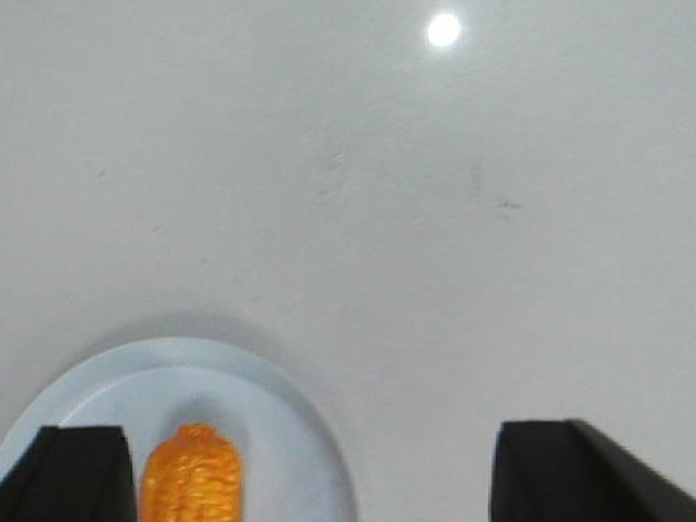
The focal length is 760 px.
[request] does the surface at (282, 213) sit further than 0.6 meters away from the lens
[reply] Nope.
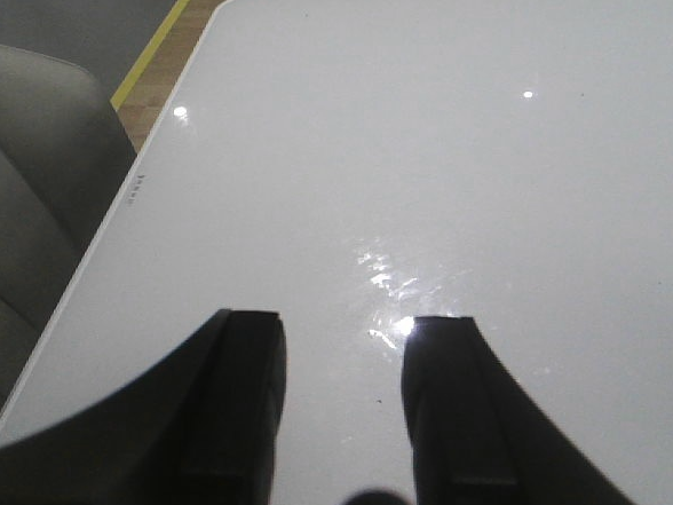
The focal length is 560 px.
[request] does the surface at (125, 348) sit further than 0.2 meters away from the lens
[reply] Yep.
